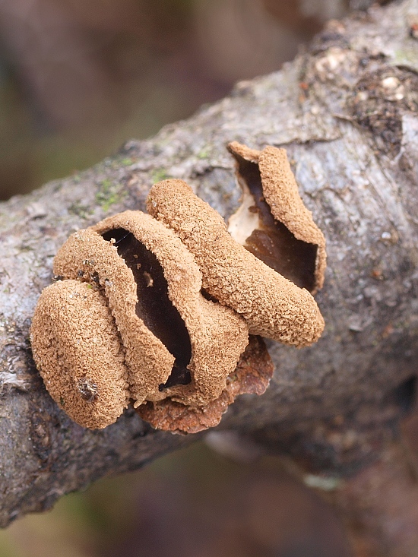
**30 mm wide hole, the fungus cap at column 137, row 318 pass or not
a. Yes b. No**
a

**Please tell me the depth of the fungus cap at column 137, row 318 as seen from the camera.
a. 119 mm b. 55 mm**
b

